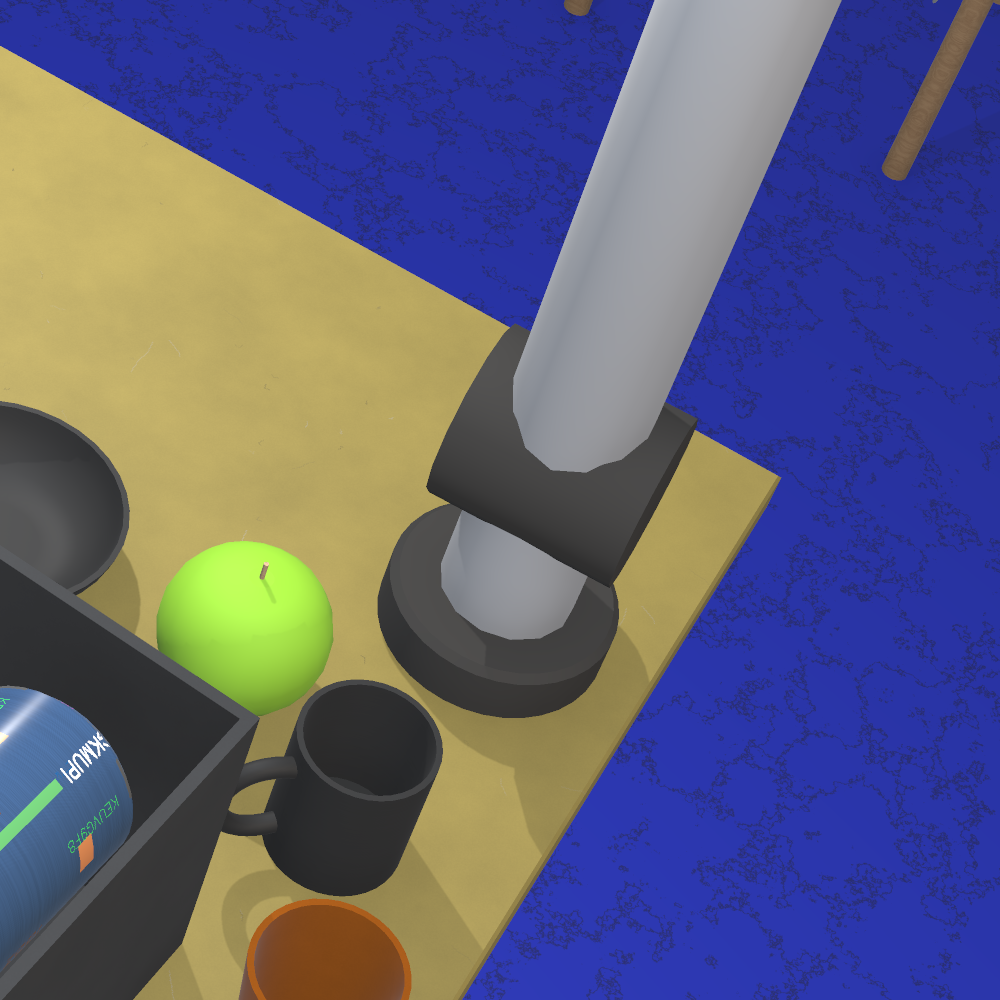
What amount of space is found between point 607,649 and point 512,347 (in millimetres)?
178

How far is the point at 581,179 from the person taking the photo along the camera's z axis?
297.8 cm

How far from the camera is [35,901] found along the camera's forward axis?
3.835 feet

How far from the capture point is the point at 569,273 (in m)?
1.295

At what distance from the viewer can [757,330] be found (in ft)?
9.513

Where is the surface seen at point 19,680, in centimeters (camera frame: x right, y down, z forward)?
(-20.6, 7.7, 127.5)

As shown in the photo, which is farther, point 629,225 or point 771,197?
point 771,197

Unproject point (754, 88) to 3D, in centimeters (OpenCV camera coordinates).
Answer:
(10.1, -16.3, 117.8)

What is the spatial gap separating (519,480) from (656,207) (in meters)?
0.189

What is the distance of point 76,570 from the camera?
1.448m

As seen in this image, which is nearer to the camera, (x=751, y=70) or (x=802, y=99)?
(x=751, y=70)

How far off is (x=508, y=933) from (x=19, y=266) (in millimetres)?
930

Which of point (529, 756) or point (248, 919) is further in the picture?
point (529, 756)

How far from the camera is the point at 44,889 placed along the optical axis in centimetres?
117.3

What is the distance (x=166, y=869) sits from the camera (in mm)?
1221

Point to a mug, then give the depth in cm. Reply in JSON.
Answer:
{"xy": [334, 818], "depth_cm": 133.4}

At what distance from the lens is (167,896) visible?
1.252m

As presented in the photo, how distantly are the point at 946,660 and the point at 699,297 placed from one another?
1441mm
